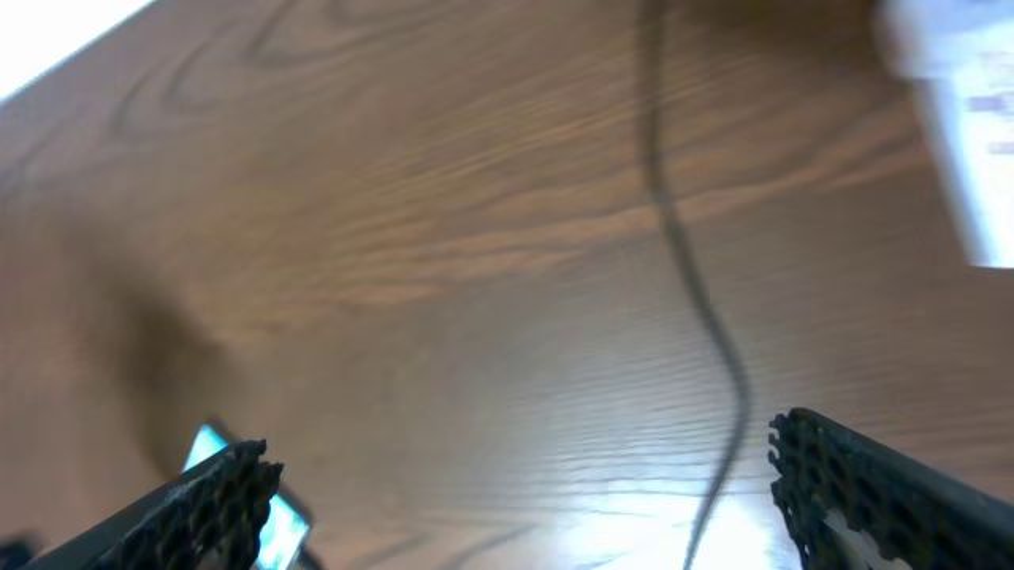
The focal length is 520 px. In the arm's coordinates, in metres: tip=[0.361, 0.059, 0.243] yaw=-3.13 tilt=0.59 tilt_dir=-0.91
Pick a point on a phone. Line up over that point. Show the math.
Phone: pixel (287, 528)
Where the gripper would land: (652, 350)
Offset right in the image ≈ -0.300 m
Offset up in the image ≈ -0.165 m
Image right, in the arm's axes = (cos(yaw), sin(yaw)) = (cos(-3.13), sin(-3.13)) = (-1.000, -0.012)
Image up, in the arm's axes = (-sin(yaw), cos(yaw)) = (0.012, -1.000)
Move = offset right × image right + offset up × image up = -0.300 × (-1.000, -0.012) + (-0.165) × (0.012, -1.000) = (0.298, 0.169) m
New position = tip + move = (0.361, 0.059) + (0.298, 0.169) = (0.659, 0.228) m
Distance to move = √(0.298² + 0.169²) = 0.343 m
Lined up to begin with (within 0.02 m)? 0.343 ≥ 0.02, so no
